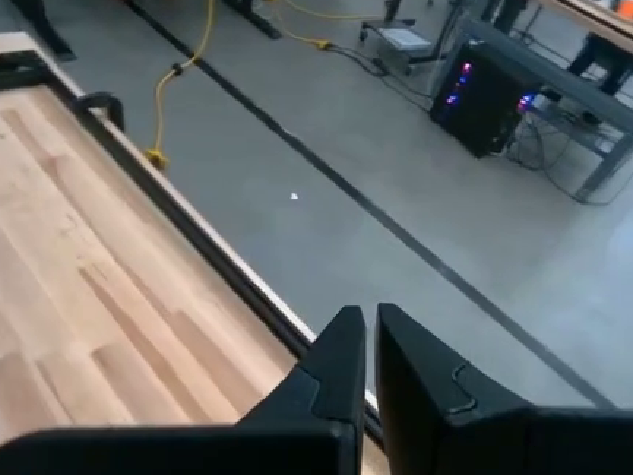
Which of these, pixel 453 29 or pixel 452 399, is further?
pixel 453 29

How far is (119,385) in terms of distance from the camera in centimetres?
48.6

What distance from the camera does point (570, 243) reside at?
2.37 metres

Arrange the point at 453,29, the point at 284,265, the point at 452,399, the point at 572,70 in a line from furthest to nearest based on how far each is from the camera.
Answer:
the point at 453,29 → the point at 572,70 → the point at 284,265 → the point at 452,399

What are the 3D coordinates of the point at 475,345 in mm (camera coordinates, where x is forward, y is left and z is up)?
(1750, -595, -404)

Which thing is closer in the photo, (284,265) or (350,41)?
(284,265)

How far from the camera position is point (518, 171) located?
2.74 m

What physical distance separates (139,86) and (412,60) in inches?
71.26

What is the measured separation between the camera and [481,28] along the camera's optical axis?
2.70 m

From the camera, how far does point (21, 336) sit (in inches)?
19.43

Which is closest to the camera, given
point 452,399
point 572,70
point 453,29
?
point 452,399

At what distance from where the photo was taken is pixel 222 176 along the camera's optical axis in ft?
6.75

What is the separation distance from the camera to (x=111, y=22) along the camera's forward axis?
273.5cm

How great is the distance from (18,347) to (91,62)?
2.33 metres

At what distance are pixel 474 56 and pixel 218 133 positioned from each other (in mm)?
1491

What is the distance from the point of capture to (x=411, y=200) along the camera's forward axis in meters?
2.28

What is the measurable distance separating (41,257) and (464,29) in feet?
9.19

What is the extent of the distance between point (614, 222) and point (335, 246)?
5.672ft

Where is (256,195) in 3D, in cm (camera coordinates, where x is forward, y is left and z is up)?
(203.0, 25.5, 18.1)

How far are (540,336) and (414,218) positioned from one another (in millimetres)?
730

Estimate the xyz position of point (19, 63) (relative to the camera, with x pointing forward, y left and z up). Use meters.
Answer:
(0.805, 0.506, 0.297)

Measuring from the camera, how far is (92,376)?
485 mm

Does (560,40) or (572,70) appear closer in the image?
(572,70)
